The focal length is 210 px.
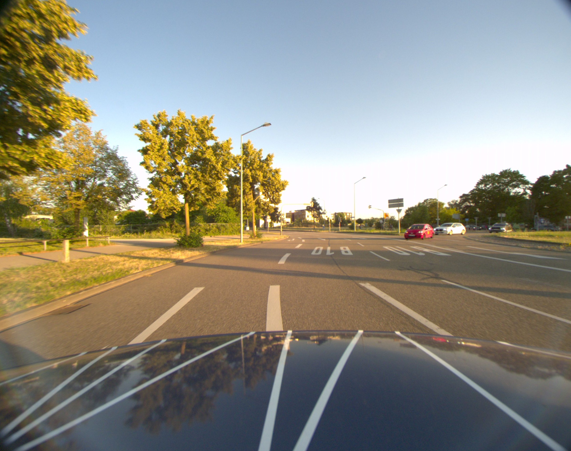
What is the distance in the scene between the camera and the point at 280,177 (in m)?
25.2

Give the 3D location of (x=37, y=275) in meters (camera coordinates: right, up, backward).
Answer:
(-8.27, -1.68, -7.18)

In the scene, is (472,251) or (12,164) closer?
(12,164)

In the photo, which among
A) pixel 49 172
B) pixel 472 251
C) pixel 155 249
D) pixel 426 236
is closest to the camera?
pixel 49 172

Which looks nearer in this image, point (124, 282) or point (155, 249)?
point (124, 282)

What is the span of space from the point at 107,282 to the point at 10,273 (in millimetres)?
4519

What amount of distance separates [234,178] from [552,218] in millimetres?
77483

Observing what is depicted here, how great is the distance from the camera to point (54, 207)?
1483 cm

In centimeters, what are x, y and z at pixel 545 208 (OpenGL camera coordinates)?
(6747, 449, -5284)

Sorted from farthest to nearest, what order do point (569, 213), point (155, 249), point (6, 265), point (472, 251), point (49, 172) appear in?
1. point (569, 213)
2. point (155, 249)
3. point (472, 251)
4. point (6, 265)
5. point (49, 172)

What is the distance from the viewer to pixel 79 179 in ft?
46.8

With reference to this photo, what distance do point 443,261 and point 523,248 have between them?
286 inches

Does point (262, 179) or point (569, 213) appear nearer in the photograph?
point (262, 179)

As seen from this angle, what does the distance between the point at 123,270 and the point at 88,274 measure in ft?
3.13

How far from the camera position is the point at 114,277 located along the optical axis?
677 centimetres

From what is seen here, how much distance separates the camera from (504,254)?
31.9ft

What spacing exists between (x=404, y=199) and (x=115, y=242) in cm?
3244

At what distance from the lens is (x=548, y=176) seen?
55188mm

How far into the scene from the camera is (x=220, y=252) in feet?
41.8

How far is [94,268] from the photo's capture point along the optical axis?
27.9 ft

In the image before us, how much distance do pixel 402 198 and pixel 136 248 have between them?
29.5 m

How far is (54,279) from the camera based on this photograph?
677 centimetres

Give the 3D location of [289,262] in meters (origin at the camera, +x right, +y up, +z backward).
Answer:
(0.18, -1.63, -9.17)
